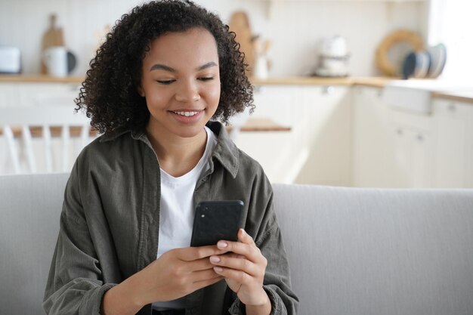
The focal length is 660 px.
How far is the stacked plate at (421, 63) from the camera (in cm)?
487.1
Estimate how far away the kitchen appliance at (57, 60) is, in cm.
497.7
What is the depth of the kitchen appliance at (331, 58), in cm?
521.9
